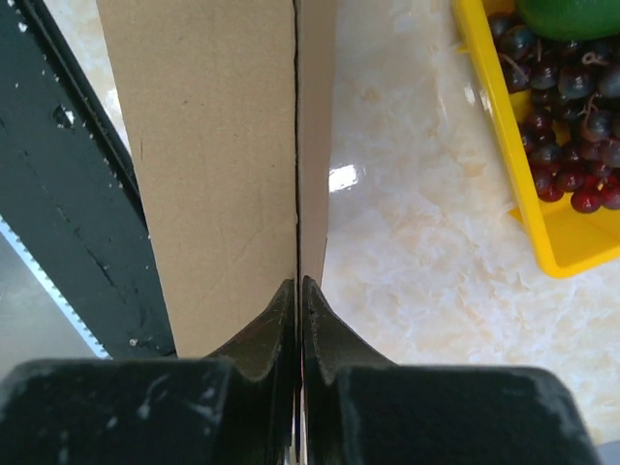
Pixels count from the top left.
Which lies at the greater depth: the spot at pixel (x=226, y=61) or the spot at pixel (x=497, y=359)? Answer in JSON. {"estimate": "spot at pixel (x=497, y=359)"}
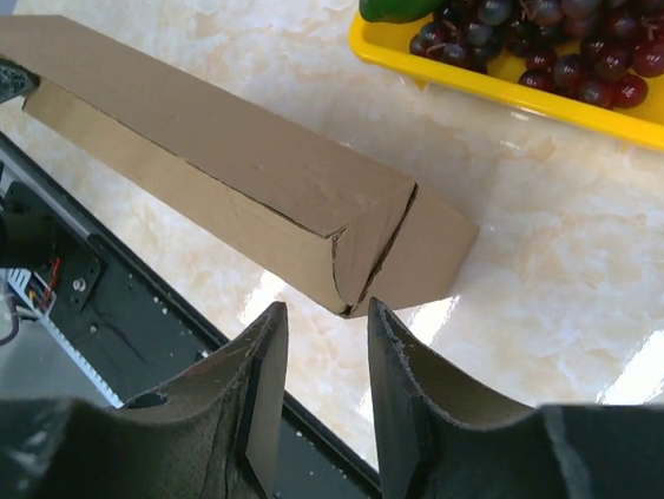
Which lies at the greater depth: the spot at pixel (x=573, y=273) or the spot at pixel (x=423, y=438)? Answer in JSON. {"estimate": "spot at pixel (x=573, y=273)"}
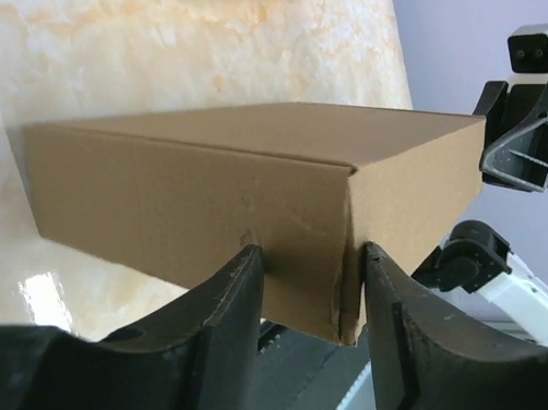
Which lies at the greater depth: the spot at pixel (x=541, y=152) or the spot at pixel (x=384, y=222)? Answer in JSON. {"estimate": "spot at pixel (x=541, y=152)"}
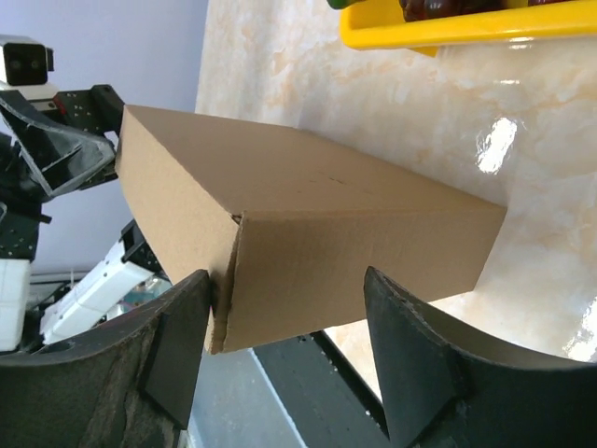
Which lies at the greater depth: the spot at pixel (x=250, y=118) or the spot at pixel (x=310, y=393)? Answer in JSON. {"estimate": "spot at pixel (x=250, y=118)"}
